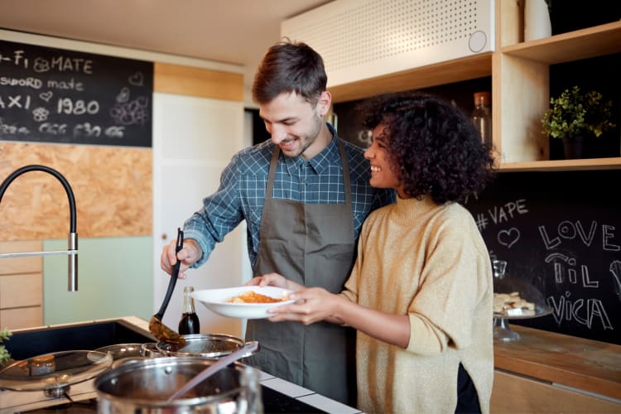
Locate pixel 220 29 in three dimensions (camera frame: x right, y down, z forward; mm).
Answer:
(-533, -1053, 3420)

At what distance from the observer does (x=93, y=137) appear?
377 centimetres

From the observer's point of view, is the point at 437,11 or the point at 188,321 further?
the point at 437,11

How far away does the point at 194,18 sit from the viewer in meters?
3.20

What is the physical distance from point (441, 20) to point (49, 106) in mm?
2511

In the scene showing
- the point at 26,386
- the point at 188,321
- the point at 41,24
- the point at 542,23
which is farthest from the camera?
the point at 41,24

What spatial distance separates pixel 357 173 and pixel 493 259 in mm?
1068

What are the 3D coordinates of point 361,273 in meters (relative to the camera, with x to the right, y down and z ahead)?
(0.14, 0.19, 1.64)

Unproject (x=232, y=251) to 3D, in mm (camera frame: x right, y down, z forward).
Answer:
(-598, 339, 4410)

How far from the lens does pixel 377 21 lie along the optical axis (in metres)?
2.63

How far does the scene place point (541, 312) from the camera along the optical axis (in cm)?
218

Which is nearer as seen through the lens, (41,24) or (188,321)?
(188,321)

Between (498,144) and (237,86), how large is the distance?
8.77 ft

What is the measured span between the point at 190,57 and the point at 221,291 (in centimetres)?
306

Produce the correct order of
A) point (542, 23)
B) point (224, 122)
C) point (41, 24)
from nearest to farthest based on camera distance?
point (542, 23) < point (41, 24) < point (224, 122)

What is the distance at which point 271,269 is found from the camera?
72.9 inches

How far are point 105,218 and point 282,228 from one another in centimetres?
235

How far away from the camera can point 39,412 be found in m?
1.13

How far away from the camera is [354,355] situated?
1.80m

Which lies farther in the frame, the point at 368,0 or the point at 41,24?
the point at 41,24

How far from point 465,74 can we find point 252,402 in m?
2.11

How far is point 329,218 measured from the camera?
5.93 ft

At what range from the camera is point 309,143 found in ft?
5.91
